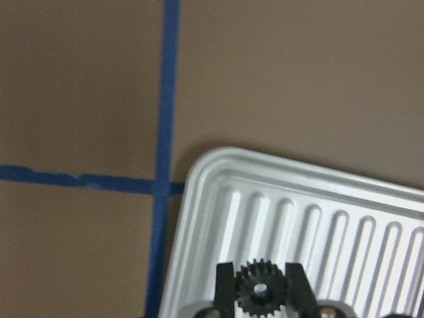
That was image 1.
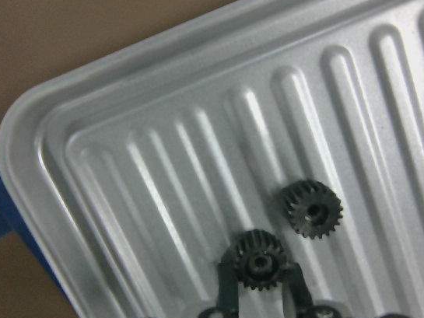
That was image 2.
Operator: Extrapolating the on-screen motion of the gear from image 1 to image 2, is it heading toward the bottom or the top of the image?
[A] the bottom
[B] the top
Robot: [B] the top
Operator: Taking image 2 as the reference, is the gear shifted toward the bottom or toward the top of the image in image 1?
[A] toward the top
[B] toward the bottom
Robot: [B] toward the bottom
